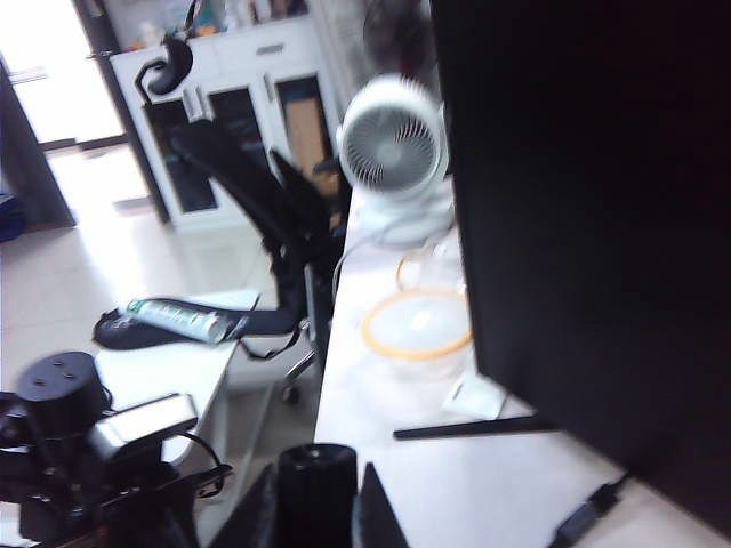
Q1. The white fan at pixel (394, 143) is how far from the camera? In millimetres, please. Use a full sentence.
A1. The white fan at pixel (394, 143) is at a depth of 1023 mm.

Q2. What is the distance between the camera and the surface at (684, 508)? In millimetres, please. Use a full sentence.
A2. Along the camera's viewing axis, the surface at (684, 508) is 446 mm out.

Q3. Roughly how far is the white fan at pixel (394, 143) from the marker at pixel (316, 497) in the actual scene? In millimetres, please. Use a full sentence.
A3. The direct distance between the white fan at pixel (394, 143) and the marker at pixel (316, 497) works out to 985 mm.

